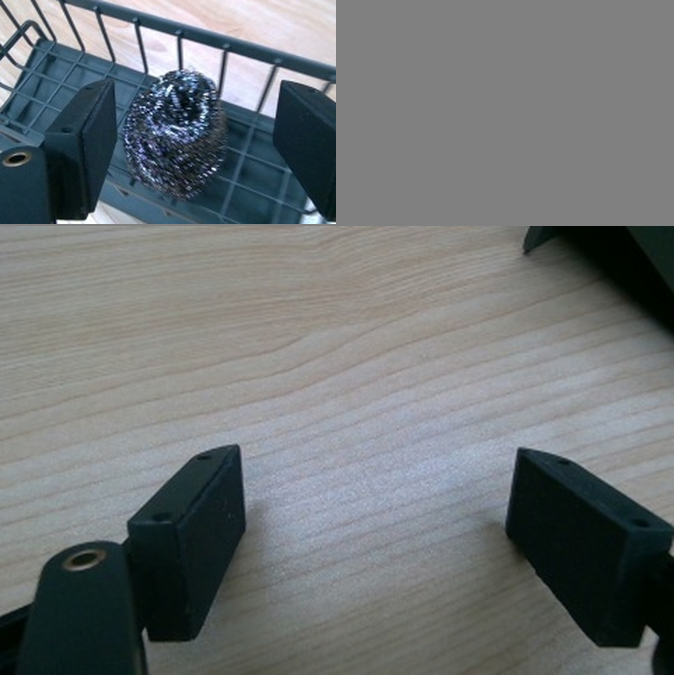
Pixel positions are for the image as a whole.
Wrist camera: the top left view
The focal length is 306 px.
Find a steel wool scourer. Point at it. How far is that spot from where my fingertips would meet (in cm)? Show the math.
Where the fingertips would meet: pixel (196, 109), depth: about 11.2 cm
Steel wool scourer: pixel (177, 135), depth: about 13.5 cm
Forward = object depth - fingertip depth = 13.5 - 11.2 = 2.3 cm
Right of the fingertips: about -0.6 cm
Down from the fingertips: about 1.2 cm
Straight-line distance = sqrt(forward^2 + right^2 + down^2) = sqrt(2.3^2 + (-0.6)^2 + 1.2^2) = 2.7 cm
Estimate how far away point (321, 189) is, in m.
0.078
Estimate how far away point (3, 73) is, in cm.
28.8
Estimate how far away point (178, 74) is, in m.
0.154
